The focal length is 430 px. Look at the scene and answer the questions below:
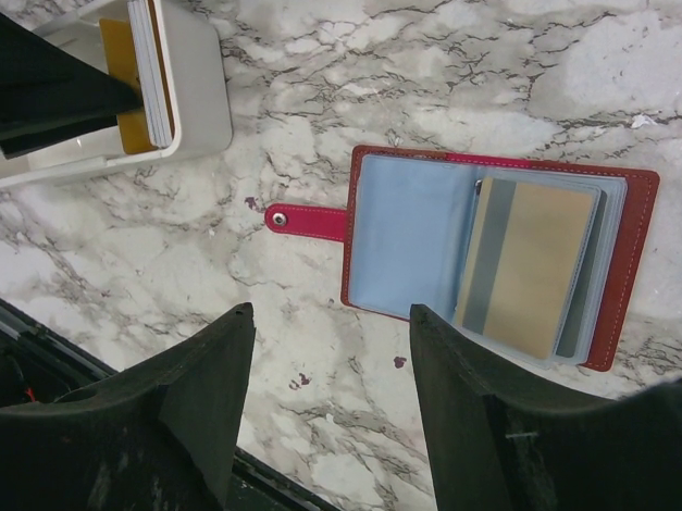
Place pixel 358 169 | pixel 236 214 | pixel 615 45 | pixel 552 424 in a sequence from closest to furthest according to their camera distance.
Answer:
1. pixel 552 424
2. pixel 615 45
3. pixel 358 169
4. pixel 236 214

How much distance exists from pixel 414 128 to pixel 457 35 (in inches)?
2.08

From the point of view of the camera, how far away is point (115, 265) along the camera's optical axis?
15.40 inches

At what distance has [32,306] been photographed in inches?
18.49

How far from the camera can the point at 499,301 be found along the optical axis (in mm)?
226

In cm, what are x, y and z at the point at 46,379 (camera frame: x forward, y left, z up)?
(46.7, 32.4, -13.7)

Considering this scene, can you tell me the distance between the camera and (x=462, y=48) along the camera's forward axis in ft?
0.746

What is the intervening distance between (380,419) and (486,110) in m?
0.210

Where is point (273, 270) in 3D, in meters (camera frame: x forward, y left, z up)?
(0.311, 0.049, -0.011)

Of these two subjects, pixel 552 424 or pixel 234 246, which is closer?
pixel 552 424

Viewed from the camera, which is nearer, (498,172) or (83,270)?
(498,172)

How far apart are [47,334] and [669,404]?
0.559 metres

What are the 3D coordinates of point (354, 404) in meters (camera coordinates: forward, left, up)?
(0.302, -0.009, -0.106)

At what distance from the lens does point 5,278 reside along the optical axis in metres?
0.483

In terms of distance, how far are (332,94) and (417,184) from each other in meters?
0.081

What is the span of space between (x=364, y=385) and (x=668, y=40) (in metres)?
0.252

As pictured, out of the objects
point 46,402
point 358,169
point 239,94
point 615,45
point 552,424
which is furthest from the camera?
point 46,402

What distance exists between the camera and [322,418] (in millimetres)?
317

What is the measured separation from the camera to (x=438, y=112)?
0.784 ft

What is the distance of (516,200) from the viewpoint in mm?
214

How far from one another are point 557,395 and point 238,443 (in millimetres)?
347

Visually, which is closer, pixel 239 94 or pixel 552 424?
pixel 552 424

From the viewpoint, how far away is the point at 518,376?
8.1cm
